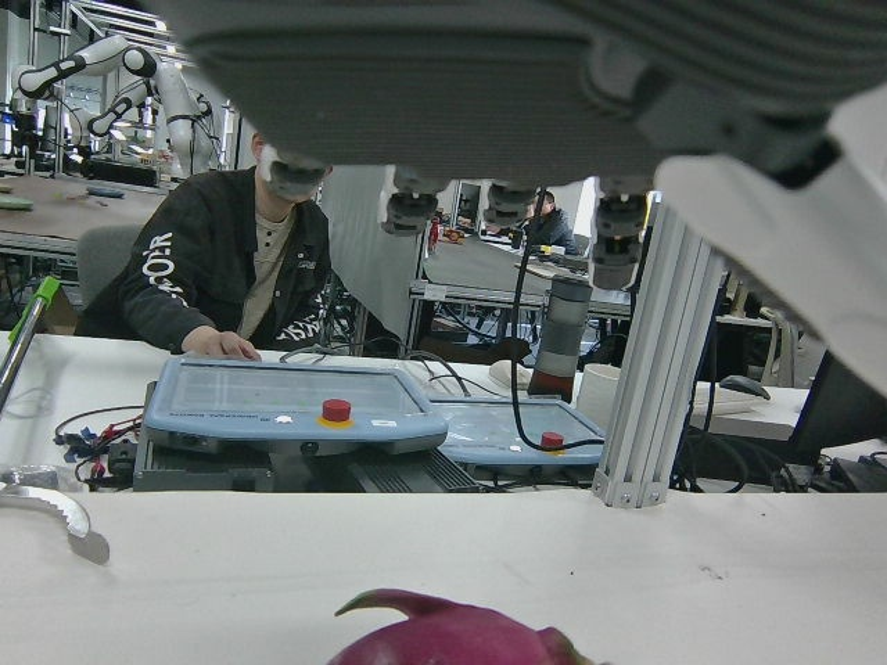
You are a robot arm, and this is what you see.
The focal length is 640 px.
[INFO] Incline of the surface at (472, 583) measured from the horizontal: 0°
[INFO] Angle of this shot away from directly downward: 75°
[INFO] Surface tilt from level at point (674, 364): 88°
